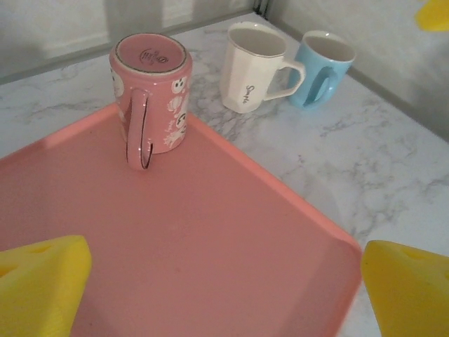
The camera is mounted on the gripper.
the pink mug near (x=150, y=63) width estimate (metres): 0.078
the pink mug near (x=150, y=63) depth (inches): 11.0
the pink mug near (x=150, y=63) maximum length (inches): 5.5
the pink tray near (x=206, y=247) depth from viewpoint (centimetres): 29.7
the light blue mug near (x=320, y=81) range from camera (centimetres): 40.4
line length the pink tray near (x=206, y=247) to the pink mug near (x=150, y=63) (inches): 7.9
